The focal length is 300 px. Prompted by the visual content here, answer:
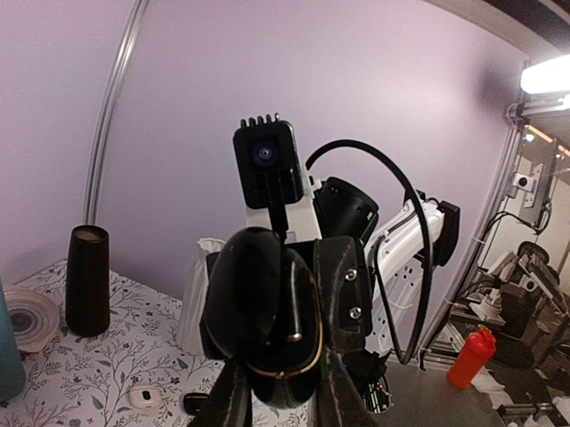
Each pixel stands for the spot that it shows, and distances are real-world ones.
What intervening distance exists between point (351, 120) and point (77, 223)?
0.776m

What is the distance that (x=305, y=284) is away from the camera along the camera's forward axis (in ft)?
0.292

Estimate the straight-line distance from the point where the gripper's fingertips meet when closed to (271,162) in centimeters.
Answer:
11.4

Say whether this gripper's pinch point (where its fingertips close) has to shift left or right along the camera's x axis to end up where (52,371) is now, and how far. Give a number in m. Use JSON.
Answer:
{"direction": "left", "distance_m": 0.395}

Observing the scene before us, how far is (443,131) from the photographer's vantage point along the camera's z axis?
64.8 centimetres

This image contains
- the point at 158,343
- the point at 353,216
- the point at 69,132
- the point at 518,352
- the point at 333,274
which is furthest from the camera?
the point at 518,352

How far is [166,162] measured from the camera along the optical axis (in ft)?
2.383

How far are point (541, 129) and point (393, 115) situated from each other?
38.4 centimetres

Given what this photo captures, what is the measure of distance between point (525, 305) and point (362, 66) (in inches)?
86.43

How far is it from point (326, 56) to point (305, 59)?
0.049 m

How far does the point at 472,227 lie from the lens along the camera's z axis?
0.682 metres

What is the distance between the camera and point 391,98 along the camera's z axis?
648 mm

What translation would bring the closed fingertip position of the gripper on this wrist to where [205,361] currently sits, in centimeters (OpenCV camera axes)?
(-15.7, 25.8, 45.9)

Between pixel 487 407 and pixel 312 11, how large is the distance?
3.657 feet

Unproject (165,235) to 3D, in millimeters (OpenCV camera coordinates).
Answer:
(-310, 68, 764)

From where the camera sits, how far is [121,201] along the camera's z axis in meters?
0.760

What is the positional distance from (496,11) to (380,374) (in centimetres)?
93.8

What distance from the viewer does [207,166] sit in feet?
2.358

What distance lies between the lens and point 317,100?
666 millimetres

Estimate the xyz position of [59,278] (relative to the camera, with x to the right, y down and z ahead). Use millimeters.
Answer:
(-554, 172, 601)

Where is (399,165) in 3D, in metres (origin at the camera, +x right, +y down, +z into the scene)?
(0.276, -0.105, 0.676)

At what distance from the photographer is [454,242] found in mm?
434

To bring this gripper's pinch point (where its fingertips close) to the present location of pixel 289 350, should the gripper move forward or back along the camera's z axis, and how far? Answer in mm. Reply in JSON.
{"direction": "back", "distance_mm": 17}

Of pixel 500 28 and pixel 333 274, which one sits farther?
pixel 500 28

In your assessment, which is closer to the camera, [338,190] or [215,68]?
[338,190]

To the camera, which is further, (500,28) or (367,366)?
(500,28)

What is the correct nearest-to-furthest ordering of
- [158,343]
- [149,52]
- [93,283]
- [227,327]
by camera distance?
[227,327], [93,283], [158,343], [149,52]
